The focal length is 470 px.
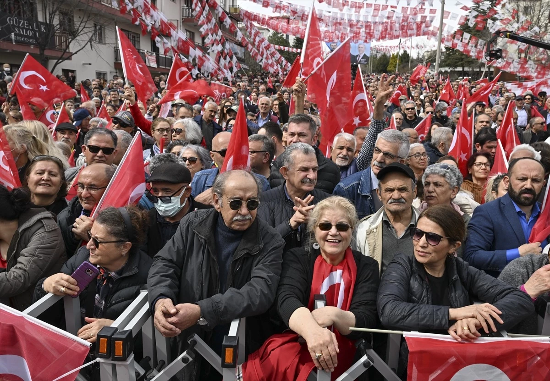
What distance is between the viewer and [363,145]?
17.7ft

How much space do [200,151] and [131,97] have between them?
2455 mm

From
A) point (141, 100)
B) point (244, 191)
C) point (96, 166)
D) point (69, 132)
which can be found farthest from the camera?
point (141, 100)

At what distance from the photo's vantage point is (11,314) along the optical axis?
2531 mm

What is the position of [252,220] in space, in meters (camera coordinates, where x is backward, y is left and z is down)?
(-3.05, 0.15, 0.20)

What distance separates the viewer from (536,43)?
15.9 meters

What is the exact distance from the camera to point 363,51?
40.0 metres

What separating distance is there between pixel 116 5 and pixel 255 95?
2017cm

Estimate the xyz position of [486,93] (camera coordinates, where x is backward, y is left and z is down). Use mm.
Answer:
(-13336, -6045, -2770)

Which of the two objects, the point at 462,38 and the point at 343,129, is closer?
the point at 343,129

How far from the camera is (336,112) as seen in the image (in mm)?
6758

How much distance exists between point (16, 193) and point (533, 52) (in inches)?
1293

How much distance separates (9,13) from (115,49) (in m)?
11.7

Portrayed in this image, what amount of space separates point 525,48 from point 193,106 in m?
19.1

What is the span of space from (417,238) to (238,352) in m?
1.29

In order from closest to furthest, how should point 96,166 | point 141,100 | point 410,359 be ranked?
point 410,359 → point 96,166 → point 141,100

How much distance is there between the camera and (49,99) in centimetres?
820

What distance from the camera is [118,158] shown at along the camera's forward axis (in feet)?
18.3

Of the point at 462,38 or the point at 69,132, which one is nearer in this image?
the point at 69,132

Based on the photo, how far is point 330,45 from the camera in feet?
159

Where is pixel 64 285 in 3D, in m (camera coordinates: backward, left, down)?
(-2.88, 1.30, 0.59)

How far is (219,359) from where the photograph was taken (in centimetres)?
273
